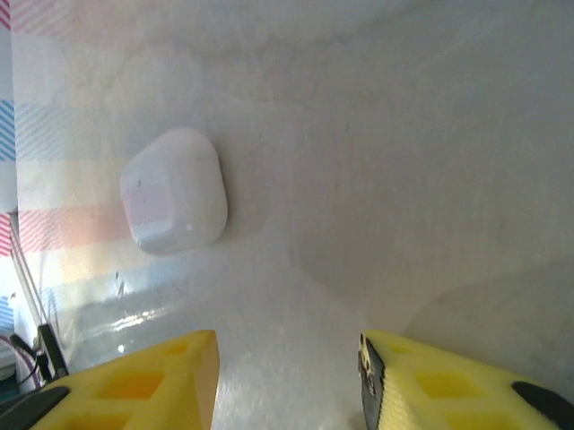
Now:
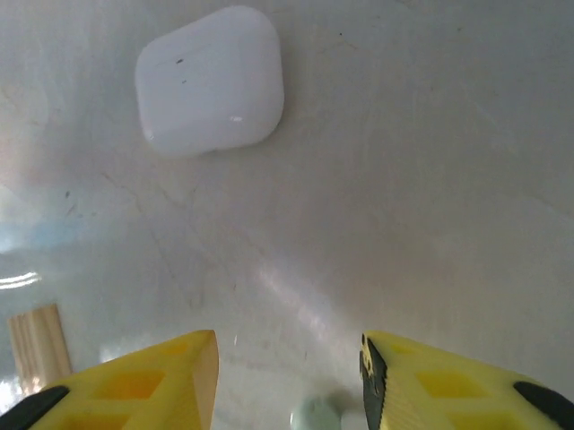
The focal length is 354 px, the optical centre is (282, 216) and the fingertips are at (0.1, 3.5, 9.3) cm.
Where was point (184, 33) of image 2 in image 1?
[139, 160]
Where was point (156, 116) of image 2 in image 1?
[137, 228]
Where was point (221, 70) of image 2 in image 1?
[165, 189]
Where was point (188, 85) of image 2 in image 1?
[147, 204]
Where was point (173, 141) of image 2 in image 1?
[153, 247]
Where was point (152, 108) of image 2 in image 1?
[133, 222]
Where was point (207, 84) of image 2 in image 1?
[159, 202]
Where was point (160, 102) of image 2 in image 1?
[136, 217]
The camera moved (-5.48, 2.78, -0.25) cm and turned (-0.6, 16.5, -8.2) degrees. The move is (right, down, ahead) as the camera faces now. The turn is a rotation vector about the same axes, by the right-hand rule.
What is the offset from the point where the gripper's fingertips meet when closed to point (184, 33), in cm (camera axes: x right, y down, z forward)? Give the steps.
Match in image 1: (139, 160)
Lens distortion: small
Corrected for the turn = (139, 160) rotated by (0.6, -16.5, 8.2) degrees = (13, 114)
Shift in x = 13 - 184 = -171 px
Pixels from centre = 13 - 282 = -269 px
Depth = (focal length × move right - pixels from centre × move ahead) / shift = (354 × (-5.48) - (-269) × (-0.25)) / (-171) = (-1939.92 - 67.25) / (-171) = -2007.17 / (-171) = 11.7 cm
Right of the camera = (x - centre x) × depth / focal length = (184 - 282) × 11.7 / 354 = -3.2 cm
Down from the camera = (y - centre y) × depth / focal length = (33 - 216) × 11.7 / 354 = -6.0 cm
Offset = (right, down, depth) - fingertips = (-3.2, -6.0, 11.7) - (0.1, 3.5, 9.3) = (-3.3, -9.5, 2.4) cm
Between the fingers? no
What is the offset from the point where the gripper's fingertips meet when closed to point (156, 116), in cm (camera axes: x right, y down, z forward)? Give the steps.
Match in image 1: (137, 228)
Lens distortion: small
Corrected for the turn = (137, 228) rotated by (0.6, -16.5, 8.2) degrees = (-2, 193)
Shift in x = -2 - 156 = -158 px
Pixels from centre = -2 - 282 = -284 px
Depth = (focal length × move right - pixels from centre × move ahead) / shift = (354 × (-5.48) - (-284) × (-0.25)) / (-158) = (-1939.92 - 71) / (-158) = -2010.92 / (-158) = 12.7 cm
Right of the camera = (x - centre x) × depth / focal length = (156 - 282) × 12.7 / 354 = -4.5 cm
Down from the camera = (y - centre y) × depth / focal length = (116 - 216) × 12.7 / 354 = -3.6 cm
Offset = (right, down, depth) - fingertips = (-4.5, -3.6, 12.7) - (0.1, 3.5, 9.3) = (-4.6, -7.1, 3.4) cm
Between the fingers? no
